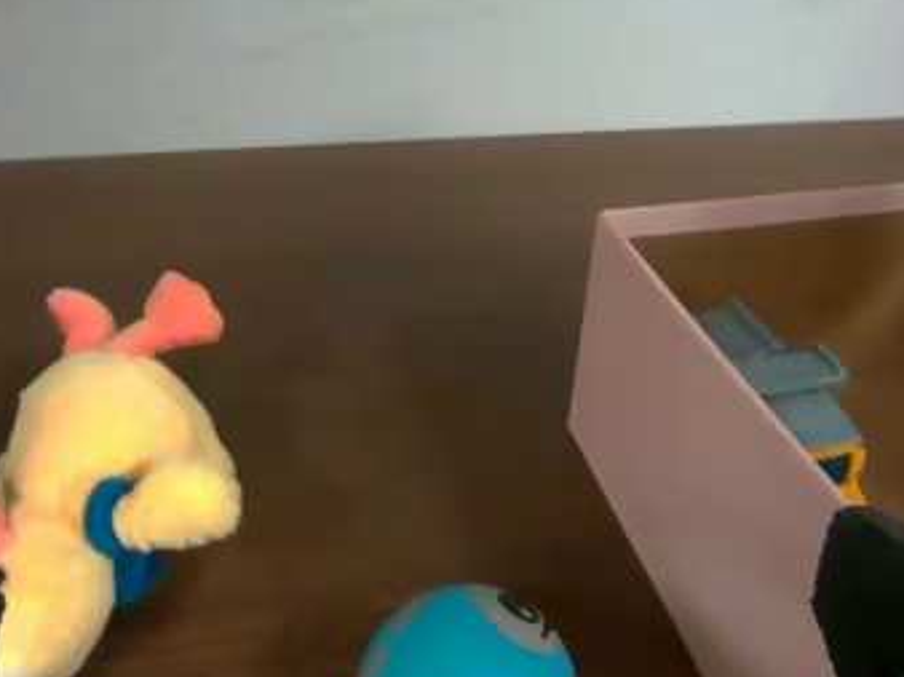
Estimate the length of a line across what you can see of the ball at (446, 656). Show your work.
Actual size ≈ 5.2 cm
Edges: (365, 656), (571, 656)
Size in pixels = 571 − 365 = 206 px
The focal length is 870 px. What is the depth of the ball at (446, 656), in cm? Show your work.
Distance = focal length × actual size ÷ size in pixels = 870 × 5.2 ÷ 206 = 22.0 cm
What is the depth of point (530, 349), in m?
0.42
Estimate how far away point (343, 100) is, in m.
0.62
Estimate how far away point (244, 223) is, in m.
0.52
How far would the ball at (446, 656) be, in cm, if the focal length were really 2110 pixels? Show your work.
Distance = focal length × actual size ÷ size in pixels = 2110 × 5.2 ÷ 206 = 53.3 cm
